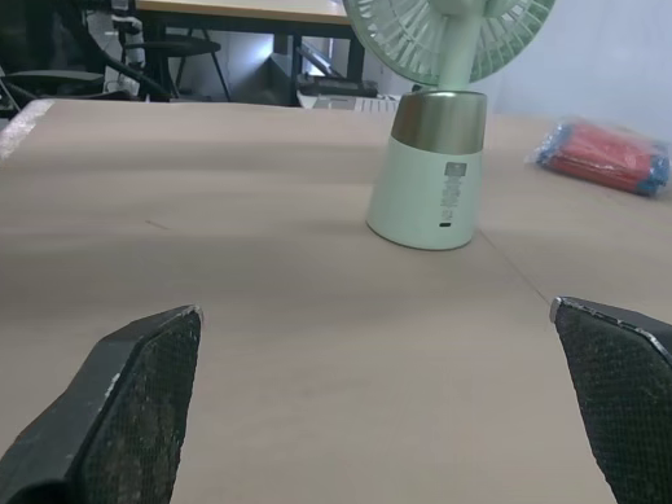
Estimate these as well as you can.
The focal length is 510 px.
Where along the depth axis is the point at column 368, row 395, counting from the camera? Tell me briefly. Looks like 218 millimeters.
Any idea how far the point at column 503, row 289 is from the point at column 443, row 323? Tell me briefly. roughly 59 millimeters
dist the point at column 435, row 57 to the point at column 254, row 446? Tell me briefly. About 248 millimeters apart.
